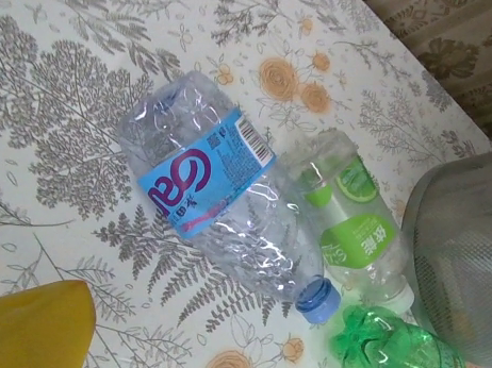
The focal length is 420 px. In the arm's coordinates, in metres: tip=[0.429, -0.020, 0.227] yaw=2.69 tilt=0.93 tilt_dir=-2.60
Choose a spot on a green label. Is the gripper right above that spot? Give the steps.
Green label: pixel (353, 245)
Going straight down, the gripper lands at: (101, 279)
Offset right in the image ~ 0.162 m
Offset up in the image ~ 0.022 m
Image right, in the arm's axes = (cos(yaw), sin(yaw)) = (cos(2.69), sin(2.69)) = (-0.900, 0.436)
Image up, in the arm's axes = (-sin(yaw), cos(yaw)) = (-0.436, -0.900)
Move = offset right * image right + offset up * image up = 0.162 * (-0.900, 0.436) + 0.022 * (-0.436, -0.900) = (-0.155, 0.051) m
Goal = tip + move = (0.429, -0.020) + (-0.155, 0.051) = (0.274, 0.031) m
Length of the move = sqrt((-0.155)**2 + 0.051**2) = 0.163 m
Lined up (within 0.02 m)? 0.163 >= 0.02, so no
